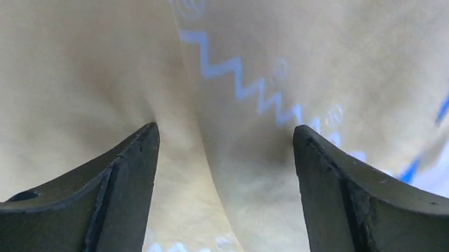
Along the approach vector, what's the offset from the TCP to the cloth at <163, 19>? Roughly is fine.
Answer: about 1 in
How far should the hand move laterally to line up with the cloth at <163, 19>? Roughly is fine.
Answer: left 1 in
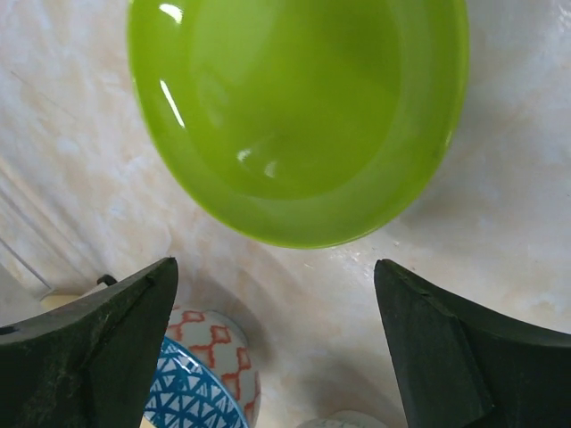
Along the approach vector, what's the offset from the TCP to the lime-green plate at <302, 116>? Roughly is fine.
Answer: about 2 in
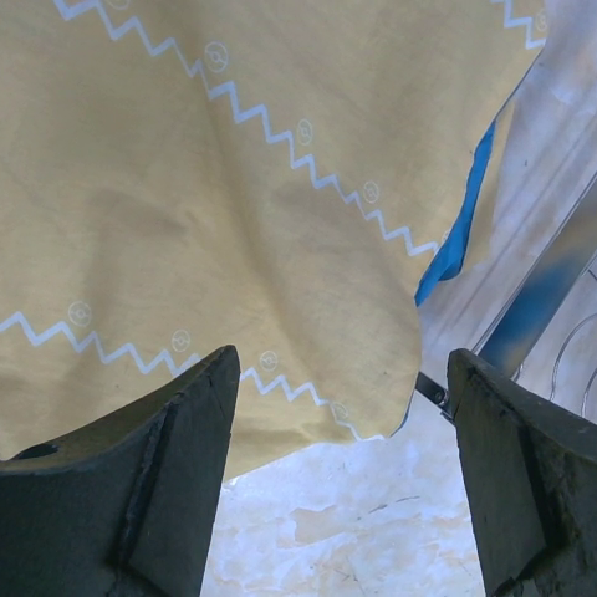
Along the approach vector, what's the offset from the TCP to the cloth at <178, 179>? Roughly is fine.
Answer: about 4 in
